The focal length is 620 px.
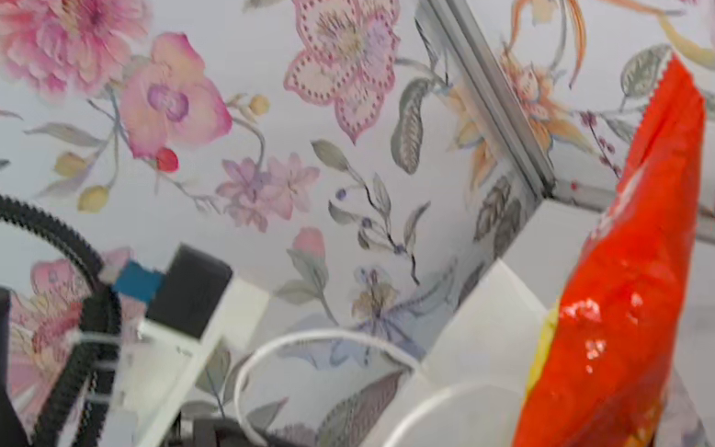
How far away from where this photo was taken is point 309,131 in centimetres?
65.8

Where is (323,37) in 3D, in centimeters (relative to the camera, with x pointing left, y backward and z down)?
(2.9, -64.1, -18.0)

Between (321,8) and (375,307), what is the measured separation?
0.32m

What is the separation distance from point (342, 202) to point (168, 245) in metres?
0.17

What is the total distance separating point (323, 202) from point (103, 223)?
0.663 ft

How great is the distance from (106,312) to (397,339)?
0.51 m

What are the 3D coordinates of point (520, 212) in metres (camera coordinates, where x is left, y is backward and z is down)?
(-0.232, -0.841, -0.015)

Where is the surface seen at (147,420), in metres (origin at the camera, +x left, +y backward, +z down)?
(0.085, -0.302, 0.078)

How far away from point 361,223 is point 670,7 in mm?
391

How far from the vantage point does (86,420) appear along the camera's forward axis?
300 mm

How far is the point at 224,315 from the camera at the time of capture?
300 millimetres

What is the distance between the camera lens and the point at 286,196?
66.4cm

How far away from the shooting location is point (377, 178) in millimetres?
712

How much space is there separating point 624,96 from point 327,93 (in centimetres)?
31.2

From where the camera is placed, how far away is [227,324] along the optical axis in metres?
0.30

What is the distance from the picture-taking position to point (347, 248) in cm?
71.4

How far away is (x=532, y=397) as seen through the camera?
0.10 metres

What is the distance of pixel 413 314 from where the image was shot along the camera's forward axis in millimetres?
784
